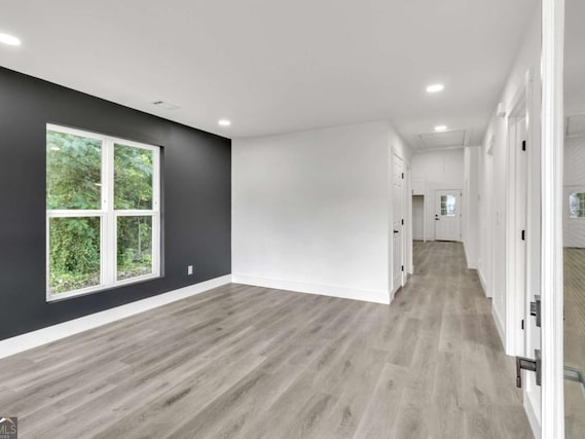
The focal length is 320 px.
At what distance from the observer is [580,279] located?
2.03 feet

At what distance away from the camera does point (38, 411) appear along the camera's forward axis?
202 centimetres

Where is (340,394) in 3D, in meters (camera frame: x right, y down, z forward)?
(0.33, 1.22, 2.27)

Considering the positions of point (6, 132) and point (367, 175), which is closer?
point (6, 132)

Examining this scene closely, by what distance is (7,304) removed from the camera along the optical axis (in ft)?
8.91

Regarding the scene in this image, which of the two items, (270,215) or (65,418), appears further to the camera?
(270,215)

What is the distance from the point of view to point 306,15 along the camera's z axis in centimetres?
202

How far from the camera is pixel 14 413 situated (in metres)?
1.99

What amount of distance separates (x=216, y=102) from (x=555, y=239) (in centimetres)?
353

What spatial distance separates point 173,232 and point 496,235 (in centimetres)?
401

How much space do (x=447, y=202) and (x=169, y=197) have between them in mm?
10258

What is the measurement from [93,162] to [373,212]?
3523 mm

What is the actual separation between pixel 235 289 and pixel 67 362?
2.70m

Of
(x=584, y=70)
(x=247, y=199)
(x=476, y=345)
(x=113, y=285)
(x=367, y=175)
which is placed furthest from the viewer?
(x=247, y=199)

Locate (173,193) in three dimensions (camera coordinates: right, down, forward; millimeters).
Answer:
(-1662, -358, 4441)

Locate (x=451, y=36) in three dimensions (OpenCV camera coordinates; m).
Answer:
(1.11, -1.27, 2.30)

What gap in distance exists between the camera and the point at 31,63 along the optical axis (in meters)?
2.59

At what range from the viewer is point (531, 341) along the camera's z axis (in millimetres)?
2057

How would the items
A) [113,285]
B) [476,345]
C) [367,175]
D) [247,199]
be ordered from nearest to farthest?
[476,345], [113,285], [367,175], [247,199]

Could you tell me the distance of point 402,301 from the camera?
14.8 feet

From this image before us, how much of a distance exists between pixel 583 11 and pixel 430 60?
2.33 m

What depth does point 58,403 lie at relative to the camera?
6.91ft

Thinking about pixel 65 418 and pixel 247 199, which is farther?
pixel 247 199
